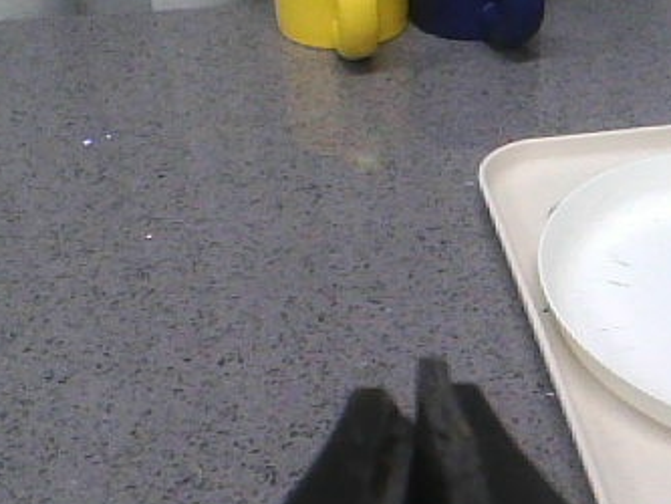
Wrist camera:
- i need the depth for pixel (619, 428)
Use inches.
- I'd say 13 in.
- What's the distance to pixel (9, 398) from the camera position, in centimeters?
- I'd estimate 38 cm.
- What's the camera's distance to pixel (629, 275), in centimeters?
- It's 41 cm away.
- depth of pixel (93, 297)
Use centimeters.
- Around 43 cm.
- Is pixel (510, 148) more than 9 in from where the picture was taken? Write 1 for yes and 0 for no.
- 1
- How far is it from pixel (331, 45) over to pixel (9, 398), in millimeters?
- About 321 mm.
